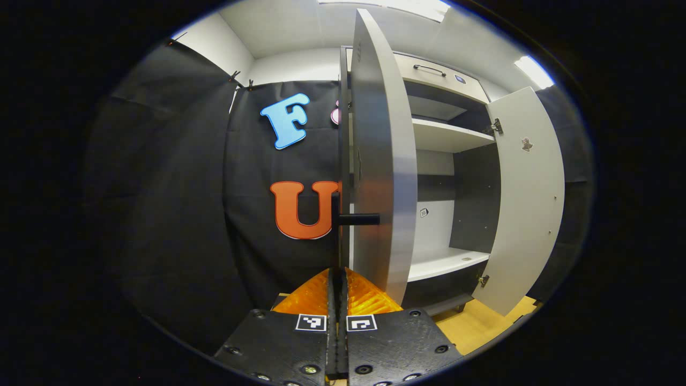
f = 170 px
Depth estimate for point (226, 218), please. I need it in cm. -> approximately 69.5 centimetres
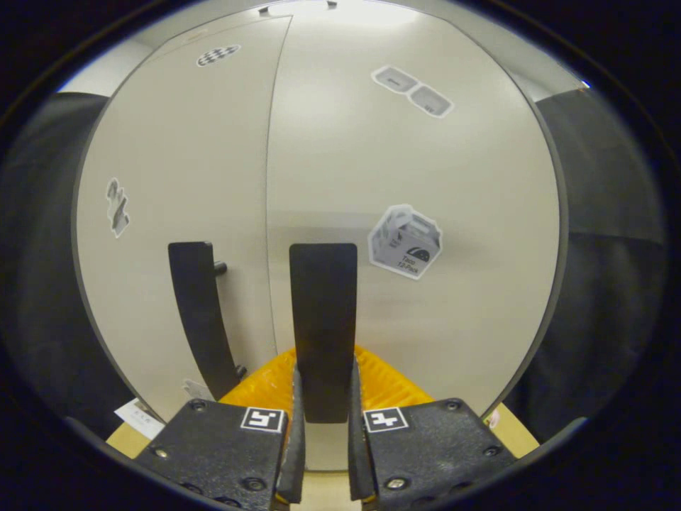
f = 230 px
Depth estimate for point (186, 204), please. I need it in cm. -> approximately 12.8 centimetres
